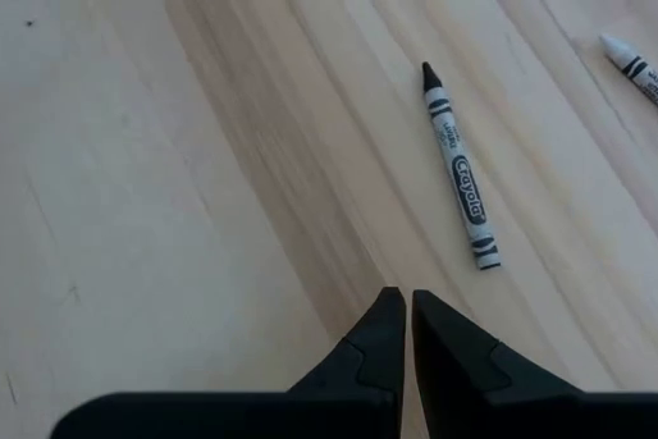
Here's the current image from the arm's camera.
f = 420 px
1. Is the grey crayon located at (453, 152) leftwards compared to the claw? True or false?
False.
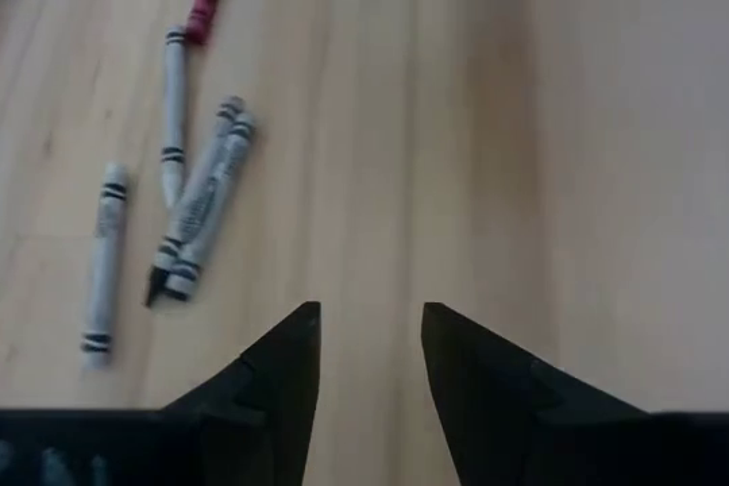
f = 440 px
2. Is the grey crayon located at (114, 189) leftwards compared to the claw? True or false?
True.
